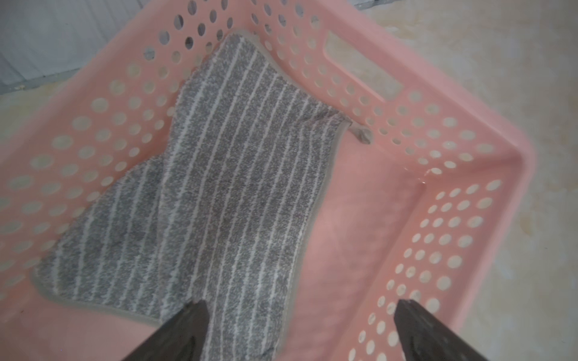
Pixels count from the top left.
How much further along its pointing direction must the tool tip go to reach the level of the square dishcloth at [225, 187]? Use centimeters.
9.0
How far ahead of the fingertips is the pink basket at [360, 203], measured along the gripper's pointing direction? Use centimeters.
9.6
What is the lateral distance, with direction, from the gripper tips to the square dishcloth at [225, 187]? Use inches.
2.2 to the left
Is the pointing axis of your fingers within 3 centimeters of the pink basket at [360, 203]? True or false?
False.
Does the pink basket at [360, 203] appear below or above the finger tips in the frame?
Above.
